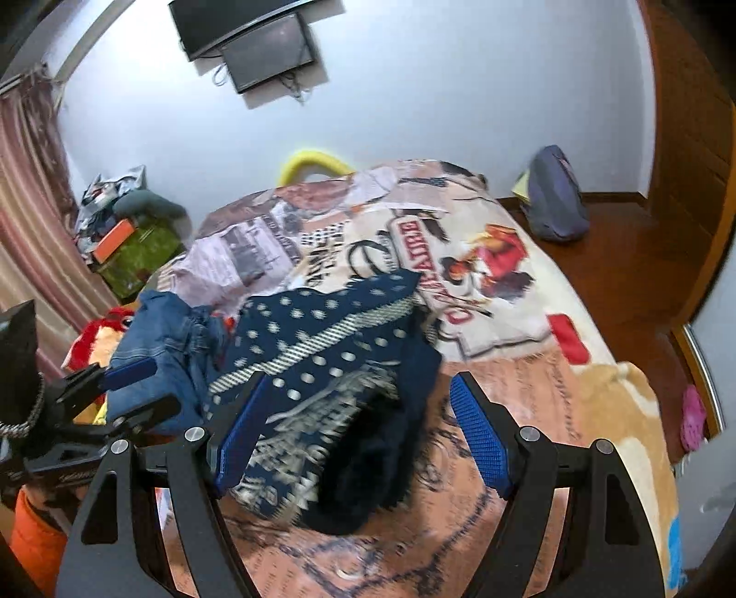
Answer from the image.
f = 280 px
Operator: How far is the spot at pixel [439, 254] away from the spot at pixel [563, 118]? (in centimeters) A rough figure will do.
Robot: around 133 centimeters
Operator: I want to know how far the spot at pixel [563, 118] is from the camera. (in centimeters) A rough figure will do.
Robot: around 92 centimeters
Operator: Tell me: the spot at pixel [462, 453] or the spot at pixel [197, 344], which is nearer the camera?
Robot: the spot at pixel [462, 453]
Operator: How far away from the viewer does the spot at pixel [439, 254] sit? (in centimeters) A rough figure will do.
Robot: around 46 centimeters
Operator: What's the as-the-crow-flies distance from the spot at pixel [462, 453] to the spot at pixel [197, 344]? (in centimeters) A rough figure will do.
Robot: around 38 centimeters
Operator: Distance from the spot at pixel [484, 498] to the spot at pixel [352, 140]? (in centimeters) A rough figure will do.
Robot: around 138 centimeters
